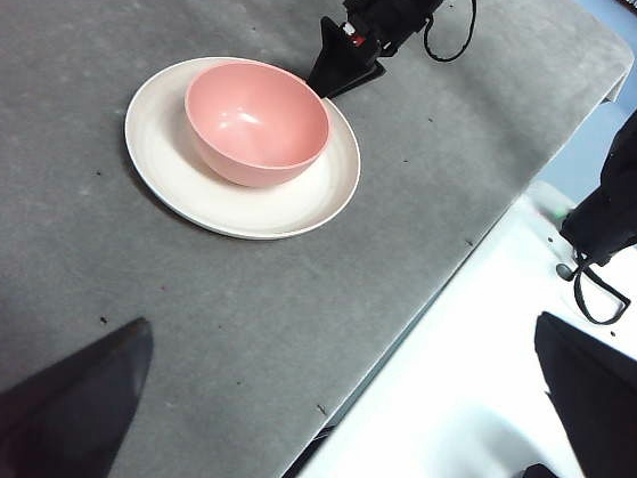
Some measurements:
Estimate the camera's range to the bowl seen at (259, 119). Use a full sentence. Answer: The bowl has a depth from the camera of 484 mm.
How far does the plate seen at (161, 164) sit to either side of the jaws? Use a full sentence. Answer: The left/right gap between the gripper fingers and the plate measures 151 mm left.
Would you say the bowl is left or right of the gripper? Use a full sentence. Answer: Aligning the TCP with the bowl requires a shift to the left.
How far in front of the tool tip does the plate sit along the tool axis, ignoring sideways offset? Use a full sentence. Answer: Along the gripper's pointing direction, the plate lies ahead of the fingertips by 302 mm.
